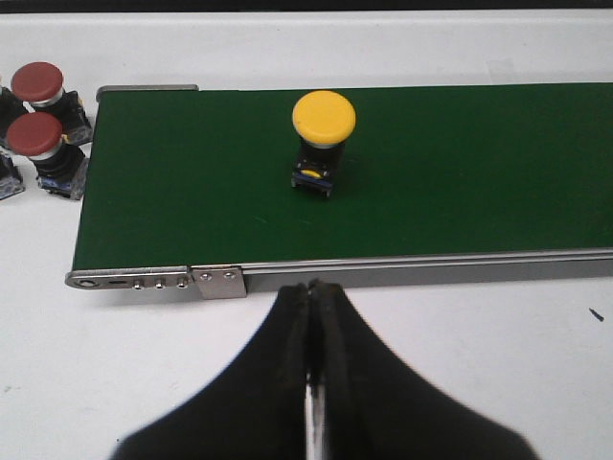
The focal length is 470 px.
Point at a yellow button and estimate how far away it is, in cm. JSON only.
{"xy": [324, 115], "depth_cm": 28.2}
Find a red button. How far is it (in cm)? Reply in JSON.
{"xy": [36, 81], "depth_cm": 36.3}
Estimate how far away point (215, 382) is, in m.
0.074
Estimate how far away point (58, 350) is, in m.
0.349
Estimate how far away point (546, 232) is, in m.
0.335
